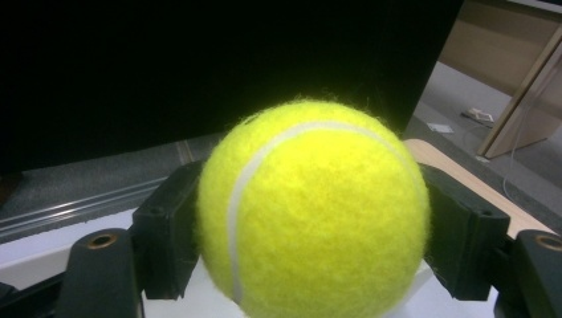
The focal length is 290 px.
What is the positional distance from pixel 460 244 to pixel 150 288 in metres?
0.077

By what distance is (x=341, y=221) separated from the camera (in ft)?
0.214

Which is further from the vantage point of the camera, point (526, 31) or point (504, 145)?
point (504, 145)

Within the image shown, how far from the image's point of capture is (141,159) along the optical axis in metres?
1.297

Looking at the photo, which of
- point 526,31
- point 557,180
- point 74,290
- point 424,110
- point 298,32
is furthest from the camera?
point 424,110

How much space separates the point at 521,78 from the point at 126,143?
172.8cm

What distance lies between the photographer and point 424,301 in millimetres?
241

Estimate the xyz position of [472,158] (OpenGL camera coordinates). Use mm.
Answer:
(1019, 8, -1511)

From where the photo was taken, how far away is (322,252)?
6.5cm

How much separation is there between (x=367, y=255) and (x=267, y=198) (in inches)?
1.11

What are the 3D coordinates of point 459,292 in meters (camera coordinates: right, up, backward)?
(0.047, -0.034, -0.074)

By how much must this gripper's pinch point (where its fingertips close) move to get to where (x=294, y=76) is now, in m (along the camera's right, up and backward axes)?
(0.054, 0.359, -1.093)

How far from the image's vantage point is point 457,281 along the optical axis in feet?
0.241

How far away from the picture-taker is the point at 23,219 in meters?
1.030

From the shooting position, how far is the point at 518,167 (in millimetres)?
1478

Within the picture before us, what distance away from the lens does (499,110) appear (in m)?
1.918

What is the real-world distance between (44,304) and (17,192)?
143.6 centimetres

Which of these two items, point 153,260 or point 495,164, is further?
point 495,164

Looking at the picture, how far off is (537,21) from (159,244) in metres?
1.686

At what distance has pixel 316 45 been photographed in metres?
1.139

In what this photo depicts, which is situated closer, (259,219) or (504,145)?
(259,219)

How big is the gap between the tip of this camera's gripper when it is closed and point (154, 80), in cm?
101.5

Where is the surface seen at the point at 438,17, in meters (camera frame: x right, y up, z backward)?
(0.586, 0.526, -1.057)

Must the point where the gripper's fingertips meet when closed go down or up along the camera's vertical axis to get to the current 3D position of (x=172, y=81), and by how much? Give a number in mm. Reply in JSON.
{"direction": "up", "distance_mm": 285}

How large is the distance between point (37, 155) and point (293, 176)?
50.05 inches

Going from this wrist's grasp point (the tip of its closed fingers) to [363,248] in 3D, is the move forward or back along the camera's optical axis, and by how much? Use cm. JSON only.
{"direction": "back", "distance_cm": 4.5}

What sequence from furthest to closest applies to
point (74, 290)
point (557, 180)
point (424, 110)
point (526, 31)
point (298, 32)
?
1. point (424, 110)
2. point (557, 180)
3. point (526, 31)
4. point (298, 32)
5. point (74, 290)
